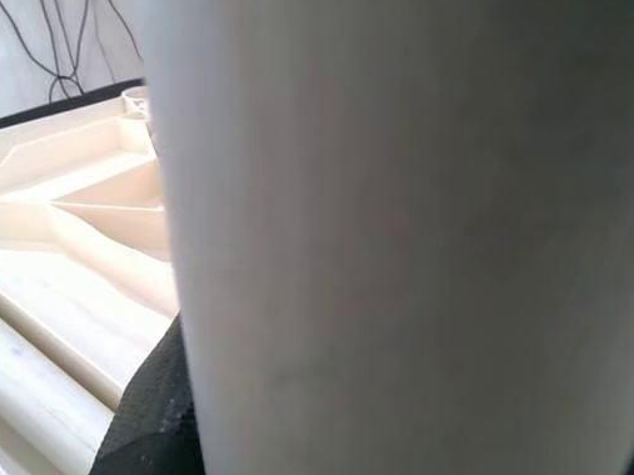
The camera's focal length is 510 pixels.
Distance (the surface at (128, 99), the surface at (269, 116)) (millimetres) = 355
3D distance between the surface at (163, 351) and the surface at (274, 134) (millimetres) = 40
Distance (the surface at (109, 434), the surface at (569, 288)) (millimetres) = 58
shallower of the surface at (569, 288) and the surface at (128, 99) = surface at (569, 288)
depth of the surface at (349, 224) (millimetres) = 50
depth of the surface at (274, 134) (millimetres) = 49
further back: the surface at (163, 351) or the surface at (269, 116) = surface at (163, 351)
camera depth of the surface at (109, 434) (millimetres) = 66
